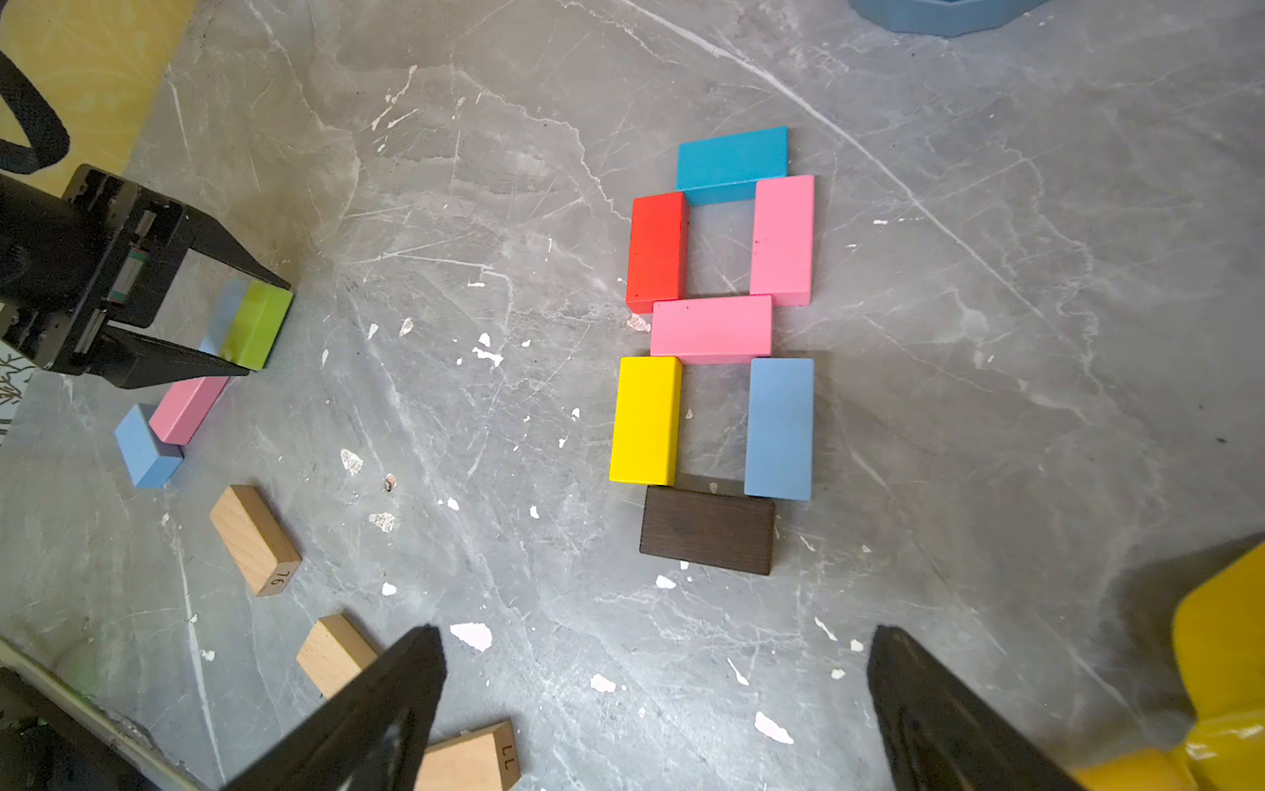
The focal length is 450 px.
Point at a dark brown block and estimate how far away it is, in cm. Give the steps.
Pixel: (707, 530)
Opposite edges: (643, 522), (773, 538)
Size in pixels = √((773 − 643)² + (538 − 522)²) = 131 px
Actual size ≈ 5.8 cm
Distance = focal length × actual size ÷ size in pixels = 450 × 5.8 ÷ 131 = 19.9 cm
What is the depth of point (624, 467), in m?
0.217
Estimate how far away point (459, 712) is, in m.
0.229
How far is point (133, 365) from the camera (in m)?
0.229
